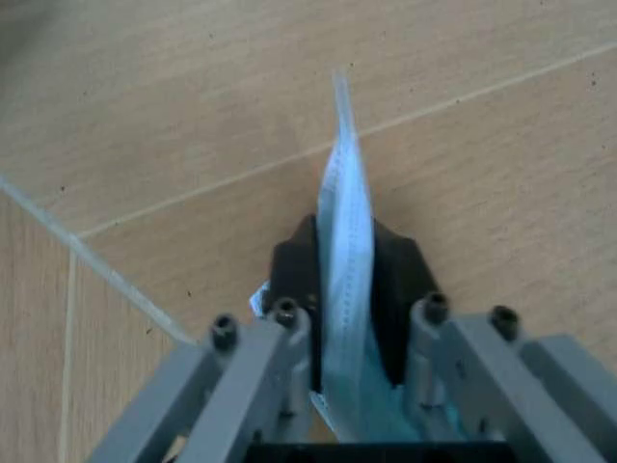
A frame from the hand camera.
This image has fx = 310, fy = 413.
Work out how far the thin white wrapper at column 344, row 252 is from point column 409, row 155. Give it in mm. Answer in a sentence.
The actual distance between the thin white wrapper at column 344, row 252 and point column 409, row 155 is close to 60 millimetres.
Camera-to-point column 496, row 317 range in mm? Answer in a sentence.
From where the picture was taken, point column 496, row 317 is about 79 millimetres away.
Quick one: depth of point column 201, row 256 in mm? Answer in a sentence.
The estimated depth of point column 201, row 256 from the camera is 142 millimetres.
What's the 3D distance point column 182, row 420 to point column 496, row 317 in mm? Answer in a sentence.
The 3D distance between point column 182, row 420 and point column 496, row 317 comes to 79 millimetres.
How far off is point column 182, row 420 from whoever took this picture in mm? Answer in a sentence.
In camera coordinates, point column 182, row 420 has a depth of 69 millimetres.
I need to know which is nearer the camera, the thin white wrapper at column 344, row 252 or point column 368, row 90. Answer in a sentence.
Depth-wise, of the thin white wrapper at column 344, row 252 and point column 368, row 90, the nearer is the thin white wrapper at column 344, row 252.
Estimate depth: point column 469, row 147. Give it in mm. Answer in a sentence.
Point column 469, row 147 is at a depth of 142 millimetres.
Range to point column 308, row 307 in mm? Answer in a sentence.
From where the picture was taken, point column 308, row 307 is about 91 millimetres away.
